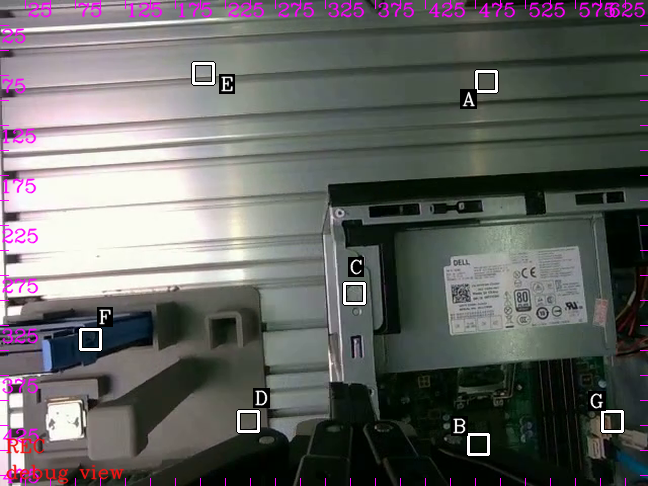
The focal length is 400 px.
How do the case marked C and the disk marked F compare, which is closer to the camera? The case.
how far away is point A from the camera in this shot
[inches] Approx. 15.4 in.
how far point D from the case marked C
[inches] Approx. 8.8 in.
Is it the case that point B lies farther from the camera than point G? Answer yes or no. No.
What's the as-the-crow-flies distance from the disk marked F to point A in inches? Approx. 15.8 in.
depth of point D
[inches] Approx. 14.2 in.
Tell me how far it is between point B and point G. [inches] Approx. 13.8 in.
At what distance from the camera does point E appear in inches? Approx. 15.2 in.
